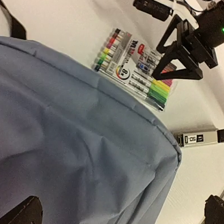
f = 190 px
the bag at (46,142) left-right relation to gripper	left
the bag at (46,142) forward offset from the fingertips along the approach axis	8 cm
